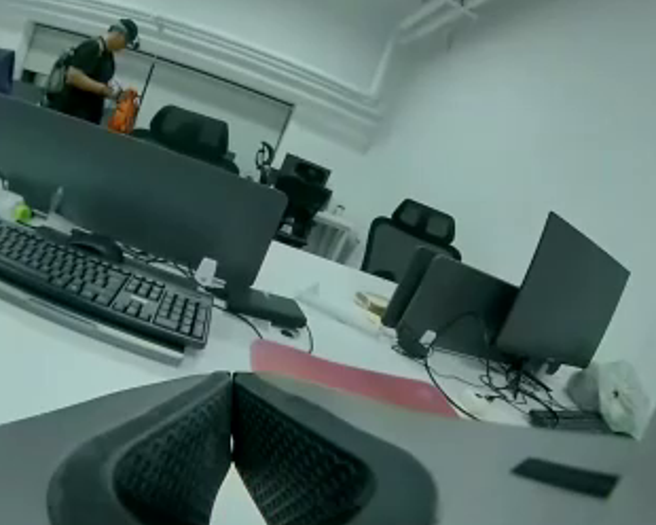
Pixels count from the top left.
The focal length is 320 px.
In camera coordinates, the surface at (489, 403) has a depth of 772 millimeters.
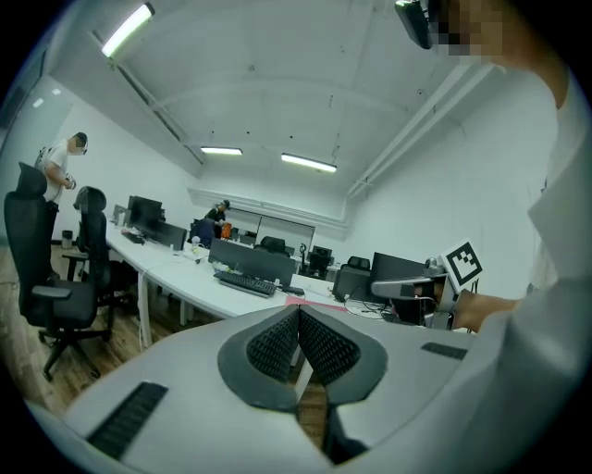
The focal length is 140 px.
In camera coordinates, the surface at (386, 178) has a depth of 2521 millimeters.
